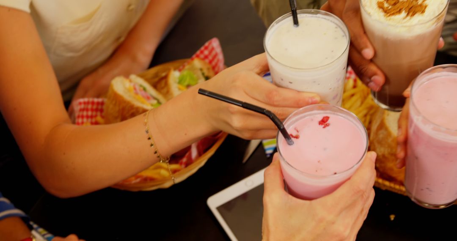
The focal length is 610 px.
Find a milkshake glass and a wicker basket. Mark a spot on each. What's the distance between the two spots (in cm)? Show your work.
Milkshake glass: at (321, 150), depth ≈ 59.3 cm
Wicker basket: at (189, 169), depth ≈ 76.3 cm
Difference in the image plane ≈ 14.1 cm
Depth difference = 76.3 − 59.3 = 17.0 cm
Total distance = √(difference in the image plane² + depth difference²) = √(14.1² + 17.0²) = 22.1 cm
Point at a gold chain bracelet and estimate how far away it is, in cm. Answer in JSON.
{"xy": [155, 146], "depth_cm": 73.0}
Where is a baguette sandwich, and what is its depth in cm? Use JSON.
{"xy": [386, 144], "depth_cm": 70.3}
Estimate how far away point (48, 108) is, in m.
0.77
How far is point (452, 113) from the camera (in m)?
0.59
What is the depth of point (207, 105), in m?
0.68
